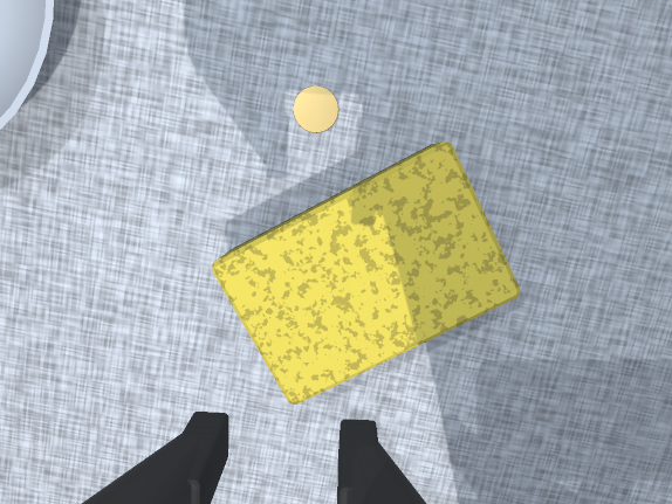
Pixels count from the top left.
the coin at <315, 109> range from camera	229mm
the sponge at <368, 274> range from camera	212mm
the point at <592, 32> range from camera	222mm
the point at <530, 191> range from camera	234mm
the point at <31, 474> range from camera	265mm
